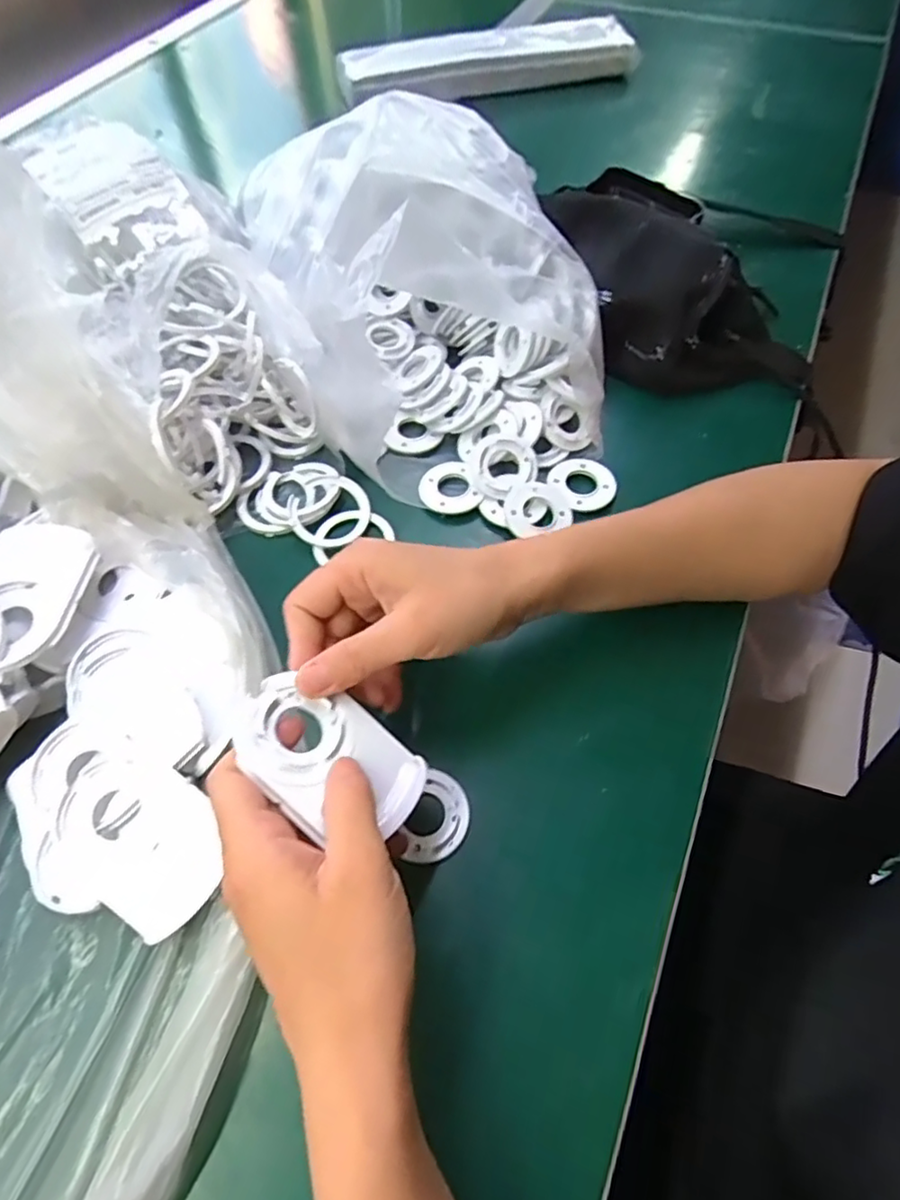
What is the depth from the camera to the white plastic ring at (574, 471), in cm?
42.2
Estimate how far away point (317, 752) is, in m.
0.269
